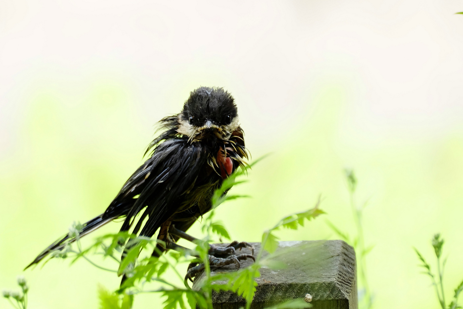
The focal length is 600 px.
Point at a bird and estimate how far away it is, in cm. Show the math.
Position in the image: (179, 177)
Edges: (29, 266), (236, 107)
Size in pixels = √((236 − 29)² + (266 − 107)²) = 261 px
True size ≈ 13.0 cm
Depth = focal length × true size ÷ size in pixels = 600 × 13.0 ÷ 261 = 29.9 cm
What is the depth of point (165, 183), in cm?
28.8
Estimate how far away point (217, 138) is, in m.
0.302
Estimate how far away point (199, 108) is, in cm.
30.4
